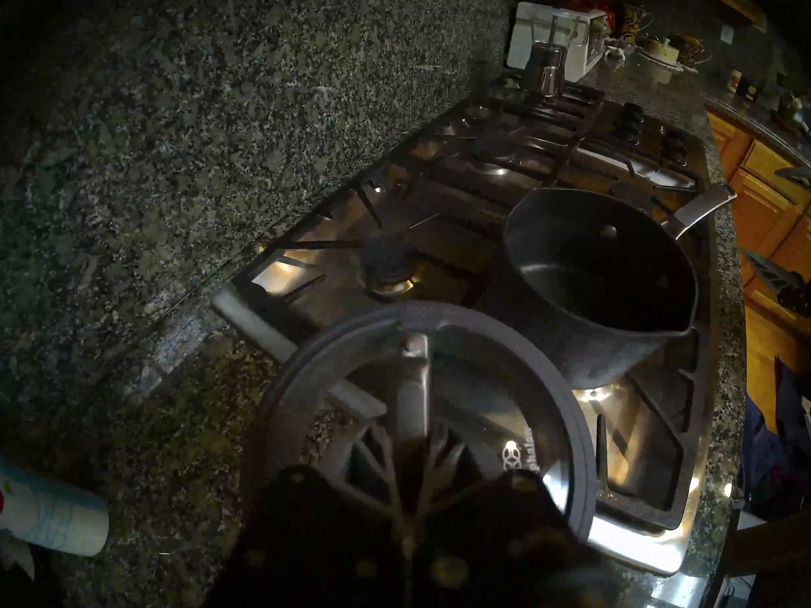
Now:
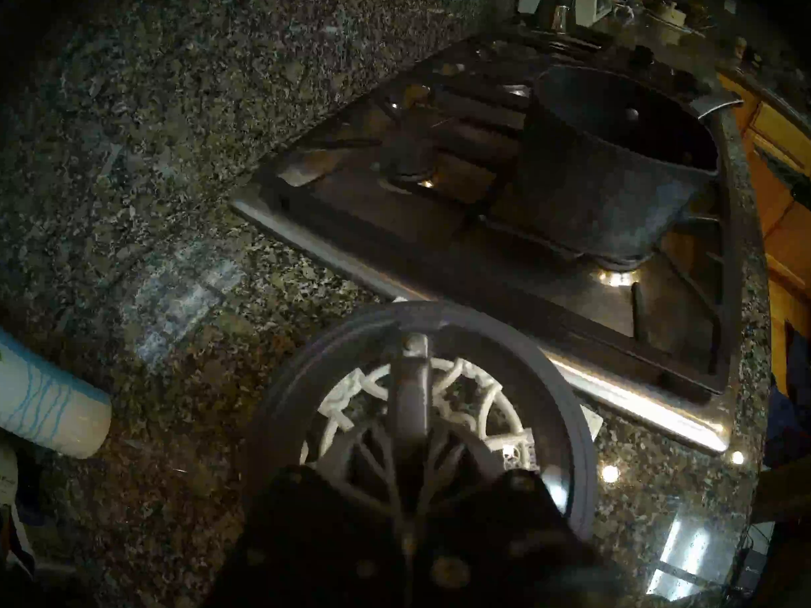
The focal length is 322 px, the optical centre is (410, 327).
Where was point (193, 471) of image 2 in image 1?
[186, 584]
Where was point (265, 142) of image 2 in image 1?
[248, 232]
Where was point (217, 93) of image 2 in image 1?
[196, 192]
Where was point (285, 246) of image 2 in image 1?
[265, 356]
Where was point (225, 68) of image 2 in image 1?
[203, 167]
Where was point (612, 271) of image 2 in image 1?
[581, 388]
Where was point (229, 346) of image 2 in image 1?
[211, 466]
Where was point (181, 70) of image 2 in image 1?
[155, 175]
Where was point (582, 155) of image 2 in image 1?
[546, 318]
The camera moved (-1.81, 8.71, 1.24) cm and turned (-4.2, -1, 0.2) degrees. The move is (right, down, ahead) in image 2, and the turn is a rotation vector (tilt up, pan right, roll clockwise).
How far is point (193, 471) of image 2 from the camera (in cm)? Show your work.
In image 1: (186, 584)
Lens distortion: too large to triangulate
Estimated depth ~ 21.1 cm
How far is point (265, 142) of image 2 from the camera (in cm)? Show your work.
In image 1: (248, 232)
Lens distortion: too large to triangulate
Estimated depth ~ 39.0 cm
